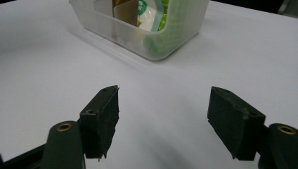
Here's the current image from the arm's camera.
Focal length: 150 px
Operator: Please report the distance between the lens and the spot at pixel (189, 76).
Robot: 20.2 cm
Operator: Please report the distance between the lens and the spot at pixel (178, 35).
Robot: 21.2 cm
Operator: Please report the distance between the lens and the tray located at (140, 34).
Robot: 19.6 cm
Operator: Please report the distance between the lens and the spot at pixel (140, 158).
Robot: 13.4 cm
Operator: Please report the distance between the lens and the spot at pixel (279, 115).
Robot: 15.5 cm
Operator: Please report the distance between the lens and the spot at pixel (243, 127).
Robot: 6.7 cm
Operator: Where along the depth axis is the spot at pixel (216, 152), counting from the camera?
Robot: 13.4 cm
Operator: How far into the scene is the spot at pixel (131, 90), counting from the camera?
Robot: 19.0 cm
